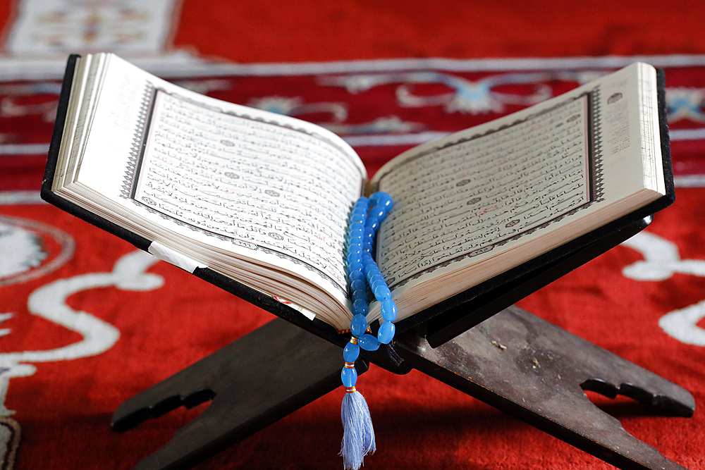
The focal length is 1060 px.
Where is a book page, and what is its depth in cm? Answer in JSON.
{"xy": [223, 184], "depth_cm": 49.7}
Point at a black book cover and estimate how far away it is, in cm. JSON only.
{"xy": [443, 313], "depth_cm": 48.6}
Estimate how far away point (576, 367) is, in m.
0.55
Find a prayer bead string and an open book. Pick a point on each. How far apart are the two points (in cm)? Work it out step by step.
Prayer bead string: pixel (360, 287), depth ≈ 47.8 cm
Open book: pixel (313, 184), depth ≈ 52.4 cm
Gap in the image plane ≈ 5.4 cm
Depth gap = 52.4 - 47.8 = 4.6 cm
Straight-line distance = sqrt(gap in the image plane^2 + depth gap^2) = sqrt(5.4^2 + 4.6^2) = 7.1 cm
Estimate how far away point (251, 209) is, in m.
0.49
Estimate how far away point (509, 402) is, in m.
0.49
